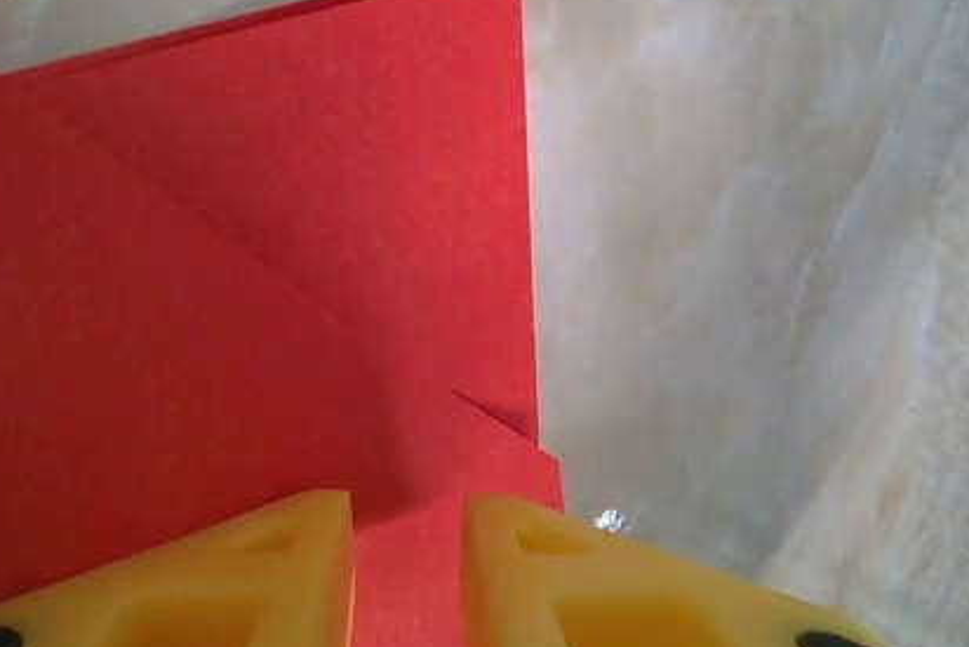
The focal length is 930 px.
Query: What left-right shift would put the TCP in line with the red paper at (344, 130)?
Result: Left 6mm
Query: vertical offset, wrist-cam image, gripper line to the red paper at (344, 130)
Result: Up 42mm
